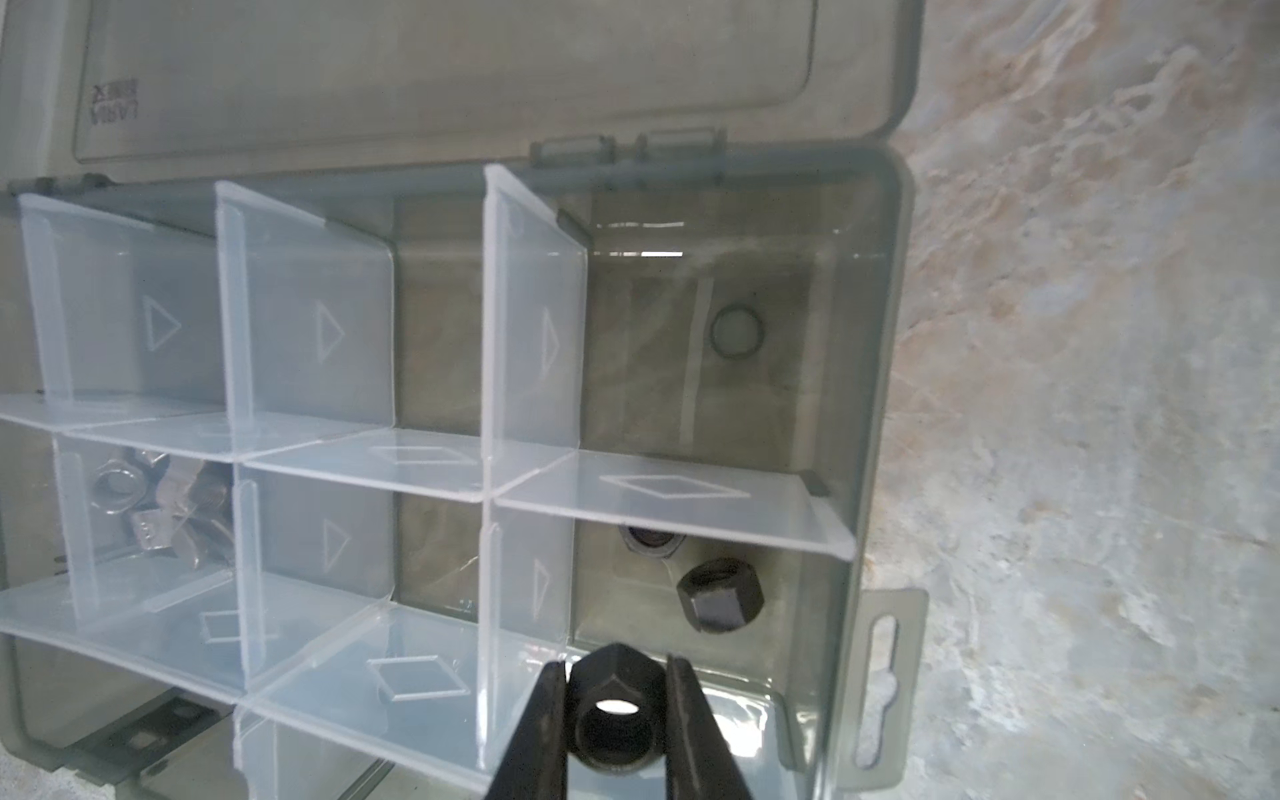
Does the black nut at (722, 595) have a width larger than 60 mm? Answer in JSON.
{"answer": false}
